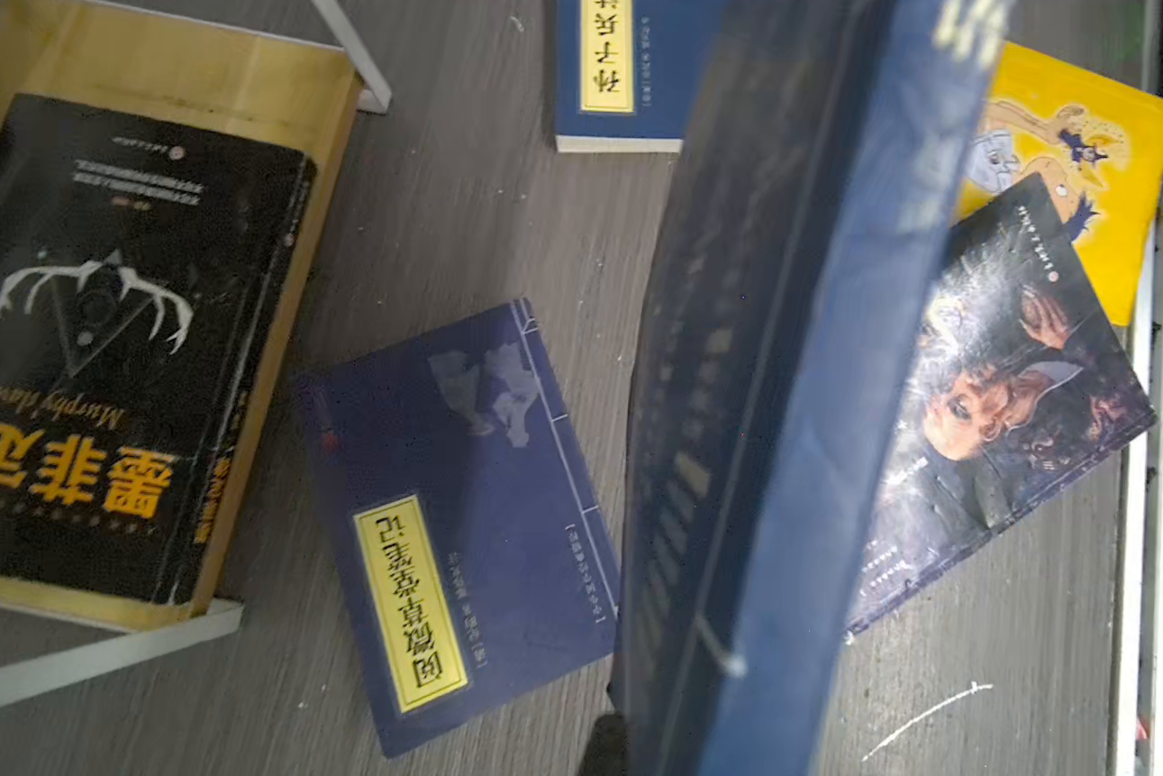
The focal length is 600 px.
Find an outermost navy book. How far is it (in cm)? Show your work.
Pixel: (451, 487)
Edges: (400, 343), (513, 698)
Apparent size = √((513 - 400)² + (698 - 343)²) = 373 px
Actual size ≈ 18.3 cm
Distance from the camera = focal length × actual size / apparent size = 600 × 18.3 / 373 = 29.4 cm
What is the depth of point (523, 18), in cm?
38.1
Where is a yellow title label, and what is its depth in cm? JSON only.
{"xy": [415, 622], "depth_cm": 29.3}
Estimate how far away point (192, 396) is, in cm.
28.1
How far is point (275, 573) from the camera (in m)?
0.318
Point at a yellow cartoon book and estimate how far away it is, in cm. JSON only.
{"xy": [1070, 126], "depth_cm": 35.9}
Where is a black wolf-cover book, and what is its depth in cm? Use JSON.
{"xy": [43, 461], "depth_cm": 27.1}
